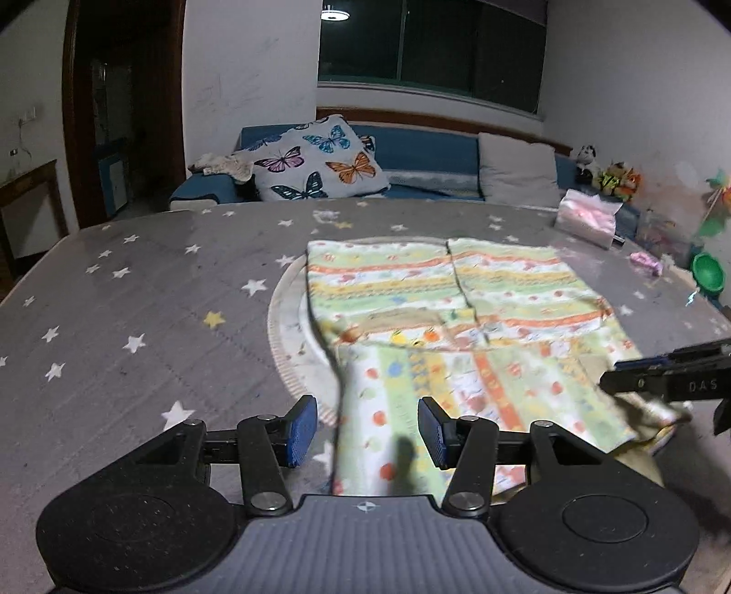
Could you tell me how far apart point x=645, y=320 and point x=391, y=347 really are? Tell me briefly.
The straight-line distance between point x=645, y=320 and point x=391, y=347 is 13.9 inches.
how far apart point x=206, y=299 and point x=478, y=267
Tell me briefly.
Point x=206, y=299 and point x=478, y=267 are 11.7 inches apart.
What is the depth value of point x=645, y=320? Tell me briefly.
Point x=645, y=320 is at a depth of 13.1 inches.
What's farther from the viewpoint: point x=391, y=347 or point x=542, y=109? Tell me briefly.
Of point x=391, y=347 and point x=542, y=109, the one with the larger depth is point x=542, y=109.
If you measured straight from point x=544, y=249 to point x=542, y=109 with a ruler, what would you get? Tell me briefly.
The distance from point x=544, y=249 to point x=542, y=109 is 117.8 inches.
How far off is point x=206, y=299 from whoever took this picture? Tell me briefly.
In camera coordinates, point x=206, y=299 has a depth of 11.8 inches.
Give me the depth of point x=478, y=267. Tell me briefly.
The range from the camera to point x=478, y=267 is 15.1 inches.
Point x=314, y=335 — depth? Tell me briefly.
Point x=314, y=335 has a depth from the camera of 10.7 inches.
